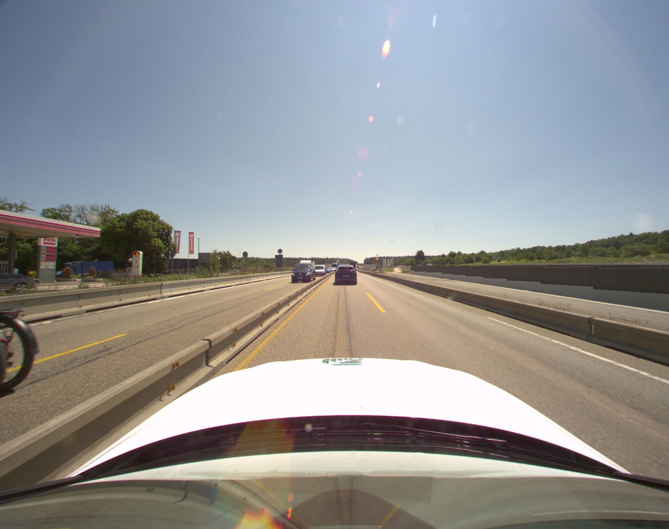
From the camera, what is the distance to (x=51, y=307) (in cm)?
269

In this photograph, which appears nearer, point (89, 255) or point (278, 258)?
point (278, 258)

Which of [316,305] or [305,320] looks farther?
[316,305]

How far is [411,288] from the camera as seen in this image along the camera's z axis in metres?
18.1

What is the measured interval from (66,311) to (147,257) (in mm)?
47737

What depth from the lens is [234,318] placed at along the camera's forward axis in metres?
7.59

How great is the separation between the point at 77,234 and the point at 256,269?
1523cm

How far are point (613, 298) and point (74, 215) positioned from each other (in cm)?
8929

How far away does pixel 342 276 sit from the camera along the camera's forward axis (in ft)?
62.7

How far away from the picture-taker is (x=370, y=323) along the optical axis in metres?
6.58

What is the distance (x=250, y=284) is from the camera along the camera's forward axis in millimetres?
21949

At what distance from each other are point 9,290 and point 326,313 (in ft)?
20.9

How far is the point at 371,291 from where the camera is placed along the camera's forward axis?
14708 mm

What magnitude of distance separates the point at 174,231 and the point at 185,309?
42715mm

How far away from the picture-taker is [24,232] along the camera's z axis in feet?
63.8

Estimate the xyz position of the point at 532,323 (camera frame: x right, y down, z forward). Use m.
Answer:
(5.36, 1.65, 6.93)

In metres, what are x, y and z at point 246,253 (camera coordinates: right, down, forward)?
(-9.55, -0.97, 25.85)

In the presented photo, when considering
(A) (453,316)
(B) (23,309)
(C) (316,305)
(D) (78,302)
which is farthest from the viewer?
(C) (316,305)

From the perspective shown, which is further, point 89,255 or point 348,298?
point 89,255

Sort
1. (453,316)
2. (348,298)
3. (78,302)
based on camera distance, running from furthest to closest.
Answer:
(348,298)
(453,316)
(78,302)

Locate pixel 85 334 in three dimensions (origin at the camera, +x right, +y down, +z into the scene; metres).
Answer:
(-2.73, 0.76, 2.69)

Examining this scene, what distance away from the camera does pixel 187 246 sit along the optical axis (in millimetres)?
46386

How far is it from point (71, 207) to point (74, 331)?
64.8 meters
